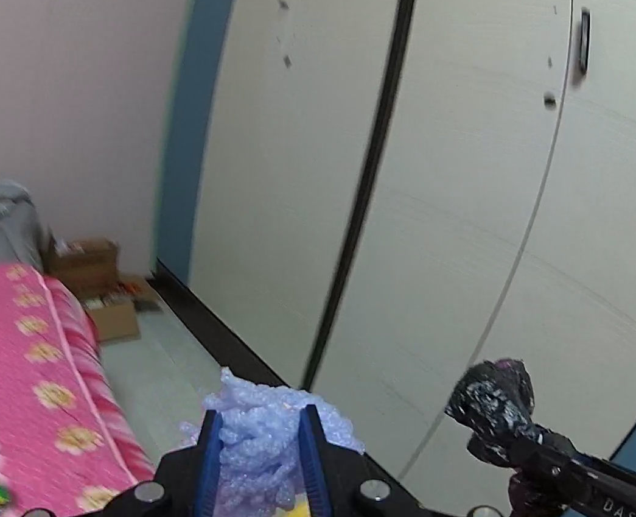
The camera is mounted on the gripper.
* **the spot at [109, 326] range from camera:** 1.311 metres
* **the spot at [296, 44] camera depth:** 0.967 metres
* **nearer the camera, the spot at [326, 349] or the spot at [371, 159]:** the spot at [371, 159]
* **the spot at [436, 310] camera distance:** 0.758 metres
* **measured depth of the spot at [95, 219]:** 1.479 metres
